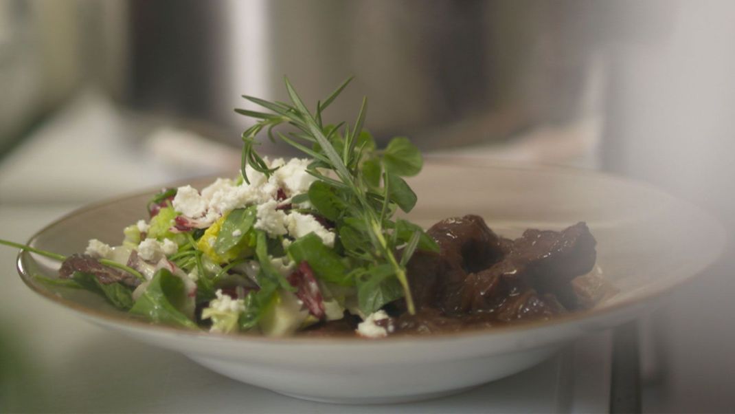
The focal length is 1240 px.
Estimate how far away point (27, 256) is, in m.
0.491
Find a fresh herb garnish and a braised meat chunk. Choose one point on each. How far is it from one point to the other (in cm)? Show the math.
Fresh herb garnish: pixel (349, 188), depth ~ 47.1 cm
Braised meat chunk: pixel (496, 276), depth ~ 46.9 cm
Offset in the image plane ~ 6.5 cm
Depth offset = 47.1 - 46.9 = 0.2 cm
Distance = sqrt(offset in the image plane**2 + depth offset**2) = sqrt(6.5**2 + 0.2**2) = 6.5 cm
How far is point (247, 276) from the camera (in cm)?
47.7
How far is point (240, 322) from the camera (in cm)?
43.6
